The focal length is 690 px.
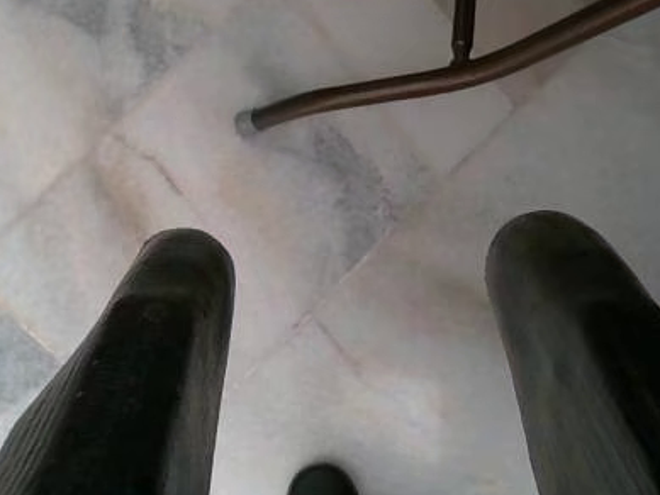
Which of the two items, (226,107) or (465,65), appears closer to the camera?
(465,65)

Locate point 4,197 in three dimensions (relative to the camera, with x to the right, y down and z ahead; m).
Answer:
(-0.320, -0.049, 0.673)

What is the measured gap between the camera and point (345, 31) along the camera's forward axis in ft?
2.361

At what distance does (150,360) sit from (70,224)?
648mm

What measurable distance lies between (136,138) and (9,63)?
0.159 m

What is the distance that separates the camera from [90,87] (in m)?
0.697

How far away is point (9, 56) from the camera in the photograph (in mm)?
703

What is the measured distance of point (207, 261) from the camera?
0.092 m

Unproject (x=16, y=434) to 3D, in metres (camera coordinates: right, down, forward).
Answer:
(-0.029, 0.018, 0.065)

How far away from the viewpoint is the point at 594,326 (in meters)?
0.075

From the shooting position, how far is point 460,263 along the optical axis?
677 millimetres

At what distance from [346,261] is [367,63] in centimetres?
21.0

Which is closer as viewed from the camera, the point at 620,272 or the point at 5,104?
the point at 620,272

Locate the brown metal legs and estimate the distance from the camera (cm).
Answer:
(499, 60), 51.3 cm

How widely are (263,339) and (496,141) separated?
0.305 m

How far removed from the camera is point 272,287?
666mm

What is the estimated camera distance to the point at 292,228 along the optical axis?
67.7 centimetres

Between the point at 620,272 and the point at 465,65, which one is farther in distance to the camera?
the point at 465,65
